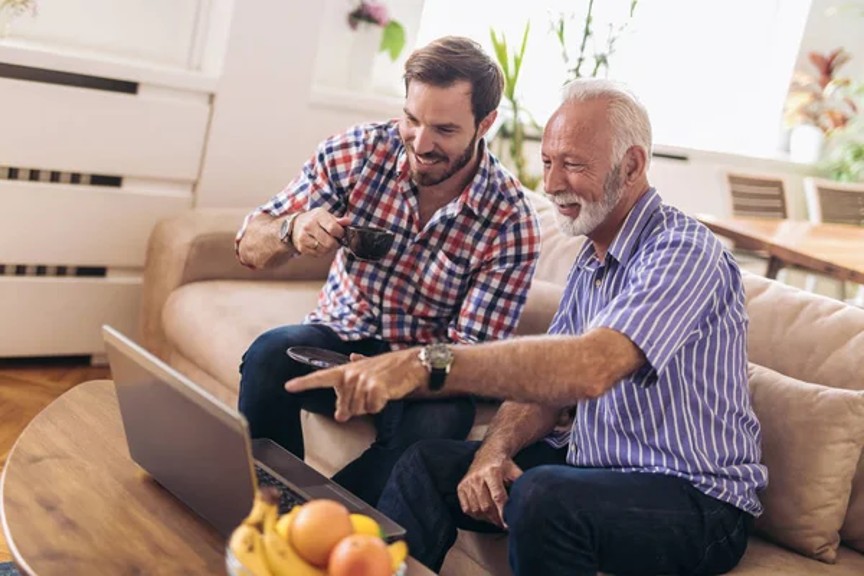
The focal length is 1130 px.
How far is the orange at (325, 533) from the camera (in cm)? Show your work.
Opposite edges: (342, 505), (300, 557)
True size ≈ 7.4 cm
Size in the image = √((342 − 300)² + (557 − 505)²) = 67 px
Distance from the camera = focal length × true size ÷ size in the image = 1130 × 7.4 ÷ 67 = 124.8 cm
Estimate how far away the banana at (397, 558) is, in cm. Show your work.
Opposite edges: (395, 541), (402, 567)
True size ≈ 3.1 cm
Size in the image = √((402 − 395)² + (567 − 541)²) = 27 px
Distance from the camera = focal length × true size ÷ size in the image = 1130 × 3.1 ÷ 27 = 129.7 cm
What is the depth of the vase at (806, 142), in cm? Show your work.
Opposite edges: (805, 124), (805, 163)
True size ≈ 19.9 cm
Size in the image = 163 − 124 = 39 px
Distance from the camera = focal length × true size ÷ size in the image = 1130 × 19.9 ÷ 39 = 576.6 cm
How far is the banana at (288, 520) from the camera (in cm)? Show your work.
Opposite edges: (298, 505), (284, 539)
True size ≈ 4.1 cm
Size in the image = √((298 − 284)² + (539 − 505)²) = 37 px
Distance from the camera = focal length × true size ÷ size in the image = 1130 × 4.1 ÷ 37 = 125.2 cm
